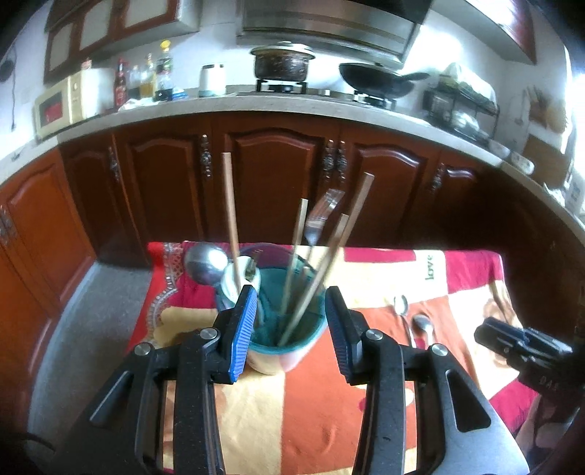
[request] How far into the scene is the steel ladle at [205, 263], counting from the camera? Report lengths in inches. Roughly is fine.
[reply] 8in
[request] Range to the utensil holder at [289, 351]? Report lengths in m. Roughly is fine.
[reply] 0.19m
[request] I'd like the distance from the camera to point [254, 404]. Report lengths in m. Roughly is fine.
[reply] 0.23m
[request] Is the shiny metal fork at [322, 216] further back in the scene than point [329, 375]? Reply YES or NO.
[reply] NO
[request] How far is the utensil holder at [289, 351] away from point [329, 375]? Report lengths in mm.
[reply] 131mm
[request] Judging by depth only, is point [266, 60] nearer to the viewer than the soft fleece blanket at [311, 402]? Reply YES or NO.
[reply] NO
